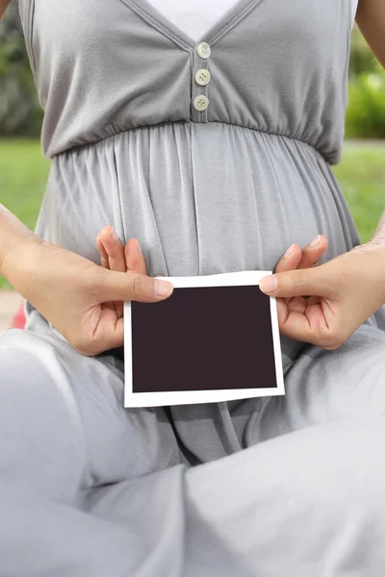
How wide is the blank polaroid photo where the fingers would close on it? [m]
around 0.109m
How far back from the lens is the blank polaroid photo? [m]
around 0.721m
